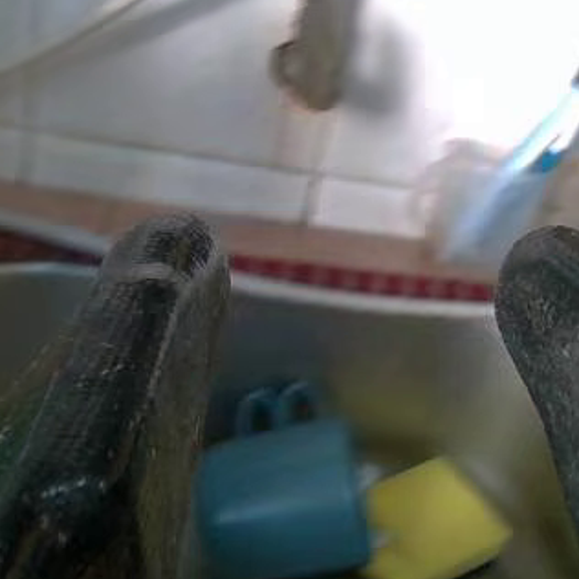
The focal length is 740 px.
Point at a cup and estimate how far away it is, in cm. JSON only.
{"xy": [281, 499], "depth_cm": 38.8}
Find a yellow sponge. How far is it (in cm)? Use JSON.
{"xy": [436, 526], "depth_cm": 44.9}
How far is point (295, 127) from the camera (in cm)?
49.5
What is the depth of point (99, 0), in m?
0.445
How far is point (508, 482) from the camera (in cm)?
47.6
